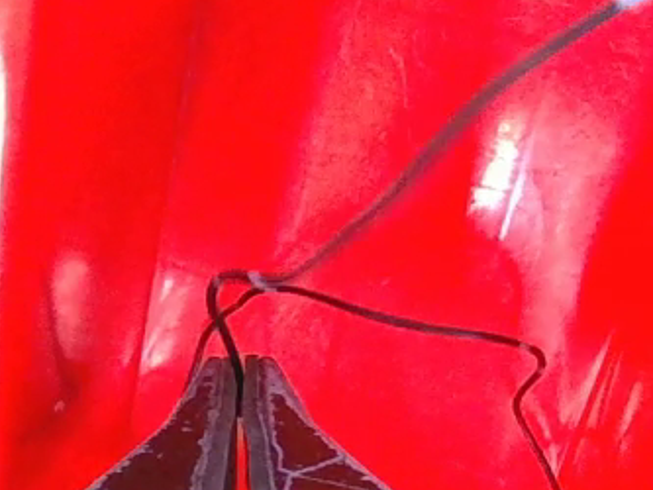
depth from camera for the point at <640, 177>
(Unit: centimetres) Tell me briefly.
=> The point at <640, 177> is at a depth of 17.1 cm.
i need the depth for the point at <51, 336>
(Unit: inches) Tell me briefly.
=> The camera is separated from the point at <51, 336> by 5.1 in.
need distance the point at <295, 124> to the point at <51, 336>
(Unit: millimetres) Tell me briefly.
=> The distance separating the point at <295, 124> and the point at <51, 336> is roughly 69 mm.
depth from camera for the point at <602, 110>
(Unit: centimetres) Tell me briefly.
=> Relative to the camera, the point at <602, 110> sits at a depth of 16.8 cm.
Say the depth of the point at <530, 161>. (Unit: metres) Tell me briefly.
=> Along the camera's viewing axis, the point at <530, 161> is 0.172 m out.
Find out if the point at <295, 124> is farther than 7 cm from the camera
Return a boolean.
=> true
